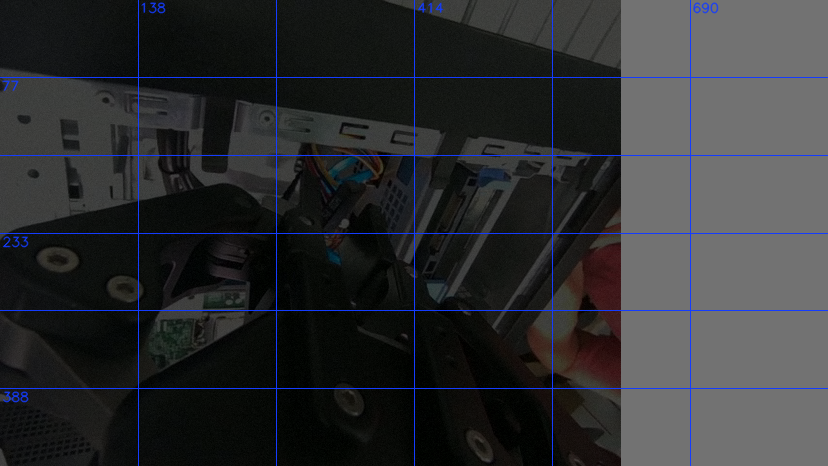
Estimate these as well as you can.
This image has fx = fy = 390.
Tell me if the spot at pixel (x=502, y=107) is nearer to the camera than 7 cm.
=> No.
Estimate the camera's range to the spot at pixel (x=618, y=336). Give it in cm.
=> 63.7 cm.
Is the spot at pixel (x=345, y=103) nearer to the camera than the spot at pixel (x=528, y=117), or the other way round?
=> The spot at pixel (x=345, y=103).
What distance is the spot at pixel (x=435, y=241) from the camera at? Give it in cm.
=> 21.7 cm.
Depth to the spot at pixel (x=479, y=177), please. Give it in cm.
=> 19.0 cm.
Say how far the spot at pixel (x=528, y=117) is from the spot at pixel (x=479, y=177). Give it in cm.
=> 3.8 cm.
